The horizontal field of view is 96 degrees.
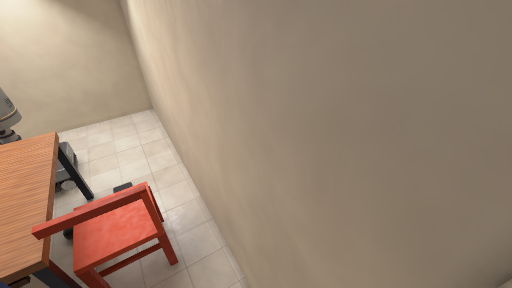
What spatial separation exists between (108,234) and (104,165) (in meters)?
1.494

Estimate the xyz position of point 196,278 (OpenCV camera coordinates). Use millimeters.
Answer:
(-446, 1008, 1743)

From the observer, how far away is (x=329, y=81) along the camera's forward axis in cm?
41.6

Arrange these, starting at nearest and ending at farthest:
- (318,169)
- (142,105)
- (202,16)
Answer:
(318,169)
(202,16)
(142,105)

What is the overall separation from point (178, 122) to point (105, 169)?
1313 mm

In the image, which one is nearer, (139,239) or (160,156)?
(139,239)

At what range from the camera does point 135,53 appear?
3220 mm

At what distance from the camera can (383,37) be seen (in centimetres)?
31.1

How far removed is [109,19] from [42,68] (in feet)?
3.234

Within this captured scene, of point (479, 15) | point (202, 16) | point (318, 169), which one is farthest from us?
point (202, 16)

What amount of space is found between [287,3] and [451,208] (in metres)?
0.426

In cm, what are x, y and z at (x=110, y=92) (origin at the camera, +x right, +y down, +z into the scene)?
(-207.2, -73.3, 331.1)

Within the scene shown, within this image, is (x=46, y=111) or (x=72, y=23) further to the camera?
(x=46, y=111)

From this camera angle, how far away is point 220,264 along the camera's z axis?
5.981 feet

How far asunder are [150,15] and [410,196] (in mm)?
1794

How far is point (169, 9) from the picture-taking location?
112.8 cm

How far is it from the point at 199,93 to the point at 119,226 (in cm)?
109.1

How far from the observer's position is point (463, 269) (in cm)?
32.1

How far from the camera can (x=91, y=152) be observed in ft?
9.515

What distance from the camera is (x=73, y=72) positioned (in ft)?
9.740

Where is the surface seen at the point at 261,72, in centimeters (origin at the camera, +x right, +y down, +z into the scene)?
(1.4, -18.5, 60.1)

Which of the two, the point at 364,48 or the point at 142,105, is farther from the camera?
the point at 142,105

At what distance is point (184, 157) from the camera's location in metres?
2.454
